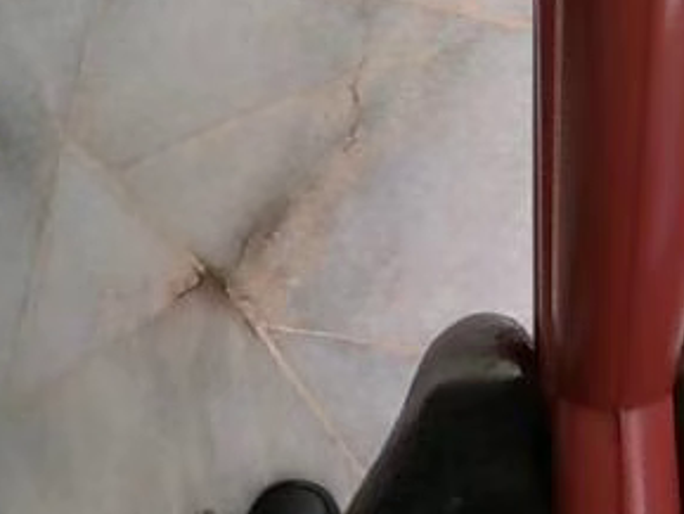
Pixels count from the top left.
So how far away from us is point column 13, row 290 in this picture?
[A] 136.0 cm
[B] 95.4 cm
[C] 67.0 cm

[C]

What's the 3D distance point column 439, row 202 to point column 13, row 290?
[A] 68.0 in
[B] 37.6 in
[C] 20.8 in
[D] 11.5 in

[D]

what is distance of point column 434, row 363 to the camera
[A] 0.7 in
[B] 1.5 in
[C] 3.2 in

[C]

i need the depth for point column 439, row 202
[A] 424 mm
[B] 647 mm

[B]

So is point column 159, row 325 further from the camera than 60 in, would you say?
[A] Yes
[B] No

[B]

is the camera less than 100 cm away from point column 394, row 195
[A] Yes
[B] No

[A]

